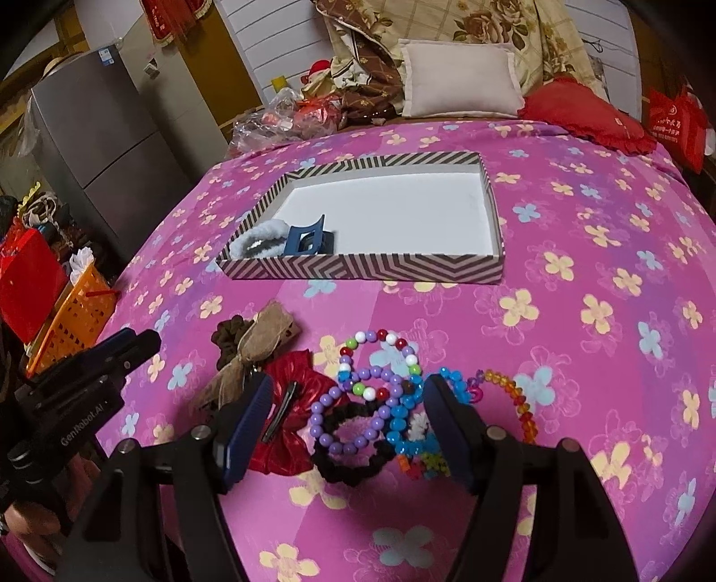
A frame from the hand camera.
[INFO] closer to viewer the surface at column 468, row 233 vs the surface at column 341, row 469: surface at column 341, row 469
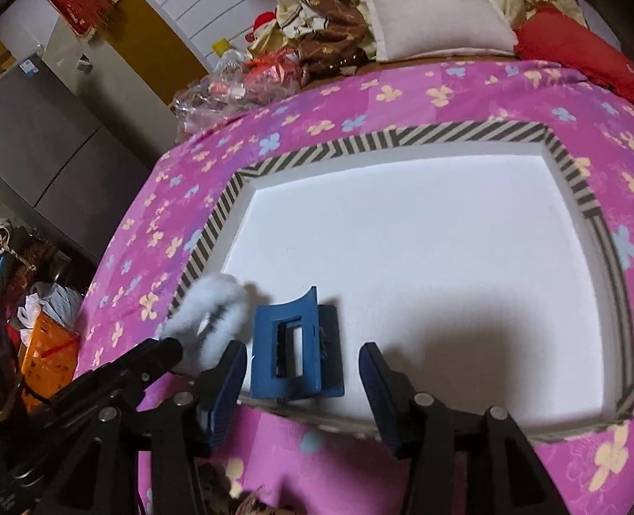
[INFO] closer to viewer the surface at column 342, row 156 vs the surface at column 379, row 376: surface at column 379, row 376
